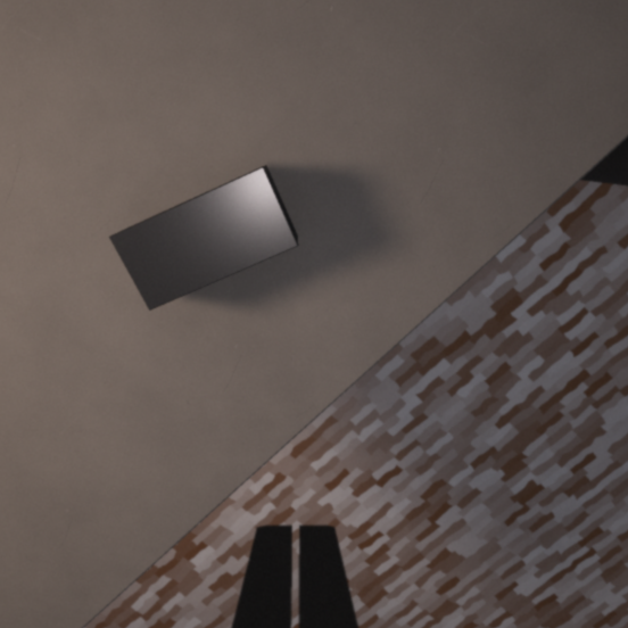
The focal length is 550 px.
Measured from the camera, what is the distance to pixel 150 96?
1.146 ft

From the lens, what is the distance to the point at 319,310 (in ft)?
1.29

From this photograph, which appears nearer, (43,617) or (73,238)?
(73,238)

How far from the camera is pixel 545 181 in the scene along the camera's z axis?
1.224 ft

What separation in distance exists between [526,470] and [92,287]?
132.5 cm

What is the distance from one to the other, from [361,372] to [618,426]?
125.2 cm

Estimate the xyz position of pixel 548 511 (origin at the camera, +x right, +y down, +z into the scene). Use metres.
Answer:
(0.626, 0.527, 1.462)

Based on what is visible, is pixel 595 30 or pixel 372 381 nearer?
pixel 595 30

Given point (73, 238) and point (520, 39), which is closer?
point (520, 39)

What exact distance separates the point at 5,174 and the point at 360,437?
44.89 inches

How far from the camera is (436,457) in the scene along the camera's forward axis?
140.3cm

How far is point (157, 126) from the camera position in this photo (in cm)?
35.5

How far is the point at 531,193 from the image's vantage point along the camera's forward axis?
0.38 metres

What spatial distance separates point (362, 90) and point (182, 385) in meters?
0.24

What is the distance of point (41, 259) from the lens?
14.88 inches

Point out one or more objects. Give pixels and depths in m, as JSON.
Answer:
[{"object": "block", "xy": [206, 238], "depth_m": 0.338}]

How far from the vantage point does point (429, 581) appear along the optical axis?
151.8 cm

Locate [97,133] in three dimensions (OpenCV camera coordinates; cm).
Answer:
(-14.0, -11.7, 35.5)
